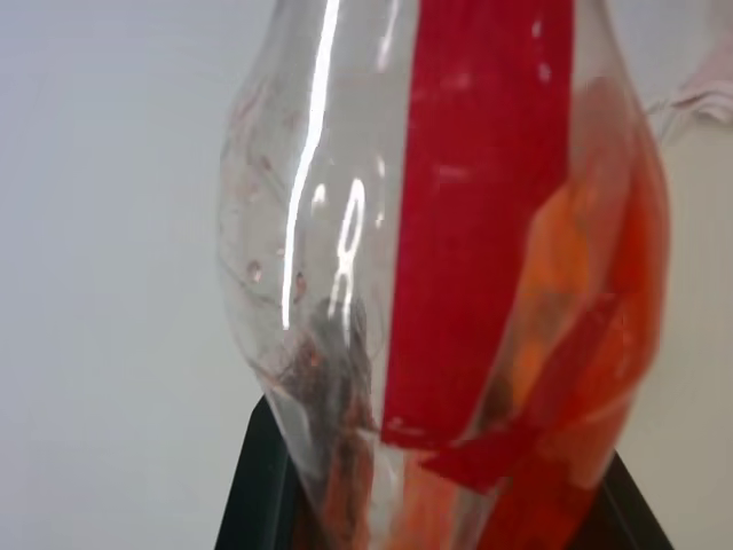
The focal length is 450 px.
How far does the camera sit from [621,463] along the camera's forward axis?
0.238ft

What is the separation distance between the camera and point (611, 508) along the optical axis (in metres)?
0.064

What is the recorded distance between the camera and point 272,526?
0.060 m

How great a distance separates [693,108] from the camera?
0.437 metres

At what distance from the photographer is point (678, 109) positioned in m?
0.453

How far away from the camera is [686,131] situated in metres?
0.469

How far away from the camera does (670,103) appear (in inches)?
17.90

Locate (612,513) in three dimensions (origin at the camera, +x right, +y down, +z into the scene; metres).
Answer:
(0.034, 0.033, 0.063)

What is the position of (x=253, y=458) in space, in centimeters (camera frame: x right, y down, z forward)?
(-1.7, 2.6, 6.4)

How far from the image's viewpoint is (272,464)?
0.063m

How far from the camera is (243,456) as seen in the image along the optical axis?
0.217 ft
